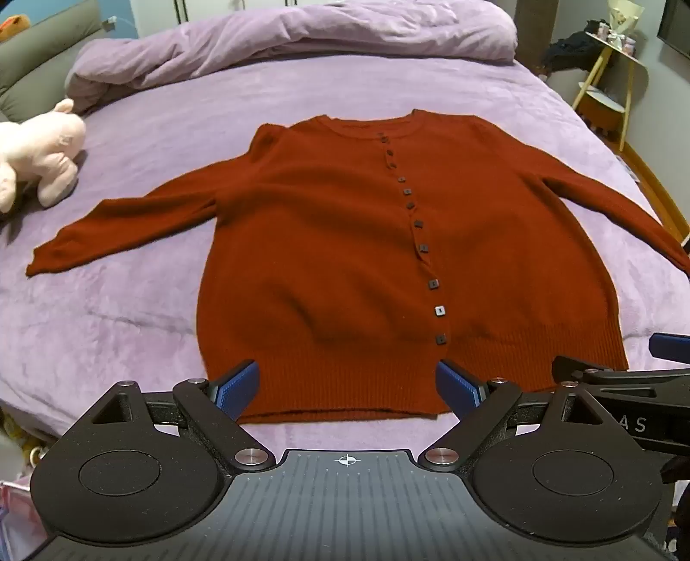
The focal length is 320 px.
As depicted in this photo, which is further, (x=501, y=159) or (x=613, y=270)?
(x=501, y=159)

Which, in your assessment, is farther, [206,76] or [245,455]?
[206,76]

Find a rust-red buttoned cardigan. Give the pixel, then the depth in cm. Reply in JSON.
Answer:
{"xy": [327, 241], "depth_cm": 34.6}

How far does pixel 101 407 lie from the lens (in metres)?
0.07

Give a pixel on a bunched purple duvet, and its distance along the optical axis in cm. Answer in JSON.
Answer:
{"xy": [301, 39], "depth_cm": 75.0}

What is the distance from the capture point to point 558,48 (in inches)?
58.35

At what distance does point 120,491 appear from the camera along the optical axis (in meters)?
0.04

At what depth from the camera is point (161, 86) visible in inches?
30.34

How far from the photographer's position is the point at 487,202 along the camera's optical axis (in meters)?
0.38

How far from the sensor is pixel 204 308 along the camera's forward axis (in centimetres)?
30.8

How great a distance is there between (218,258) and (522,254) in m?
0.34

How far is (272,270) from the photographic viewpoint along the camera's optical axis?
326mm

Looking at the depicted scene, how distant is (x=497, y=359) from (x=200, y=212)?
386 mm

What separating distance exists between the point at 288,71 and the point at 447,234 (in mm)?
689

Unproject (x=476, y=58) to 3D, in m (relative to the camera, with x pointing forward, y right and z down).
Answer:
(0.787, 0.417, -0.731)

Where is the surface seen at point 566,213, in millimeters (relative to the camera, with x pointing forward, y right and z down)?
(363, 302, -101)

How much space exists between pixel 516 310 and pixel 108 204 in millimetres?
579

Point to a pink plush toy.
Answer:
[39, 151]

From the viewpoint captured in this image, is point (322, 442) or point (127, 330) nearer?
point (322, 442)

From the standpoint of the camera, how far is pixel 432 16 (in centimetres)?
73.9
